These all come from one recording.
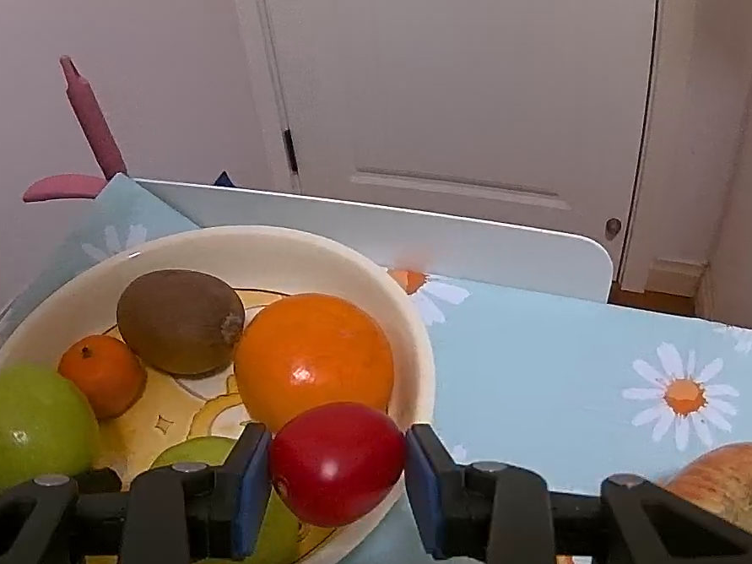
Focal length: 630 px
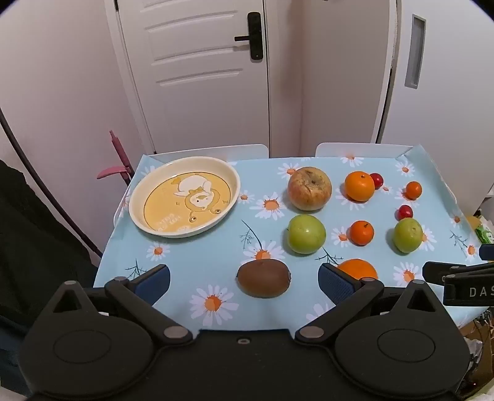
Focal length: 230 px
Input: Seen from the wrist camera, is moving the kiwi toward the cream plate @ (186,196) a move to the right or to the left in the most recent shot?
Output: left
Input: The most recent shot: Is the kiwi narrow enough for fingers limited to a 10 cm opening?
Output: yes
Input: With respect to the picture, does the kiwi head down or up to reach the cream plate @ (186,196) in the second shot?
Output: up
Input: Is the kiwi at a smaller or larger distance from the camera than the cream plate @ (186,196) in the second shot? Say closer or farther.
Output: closer
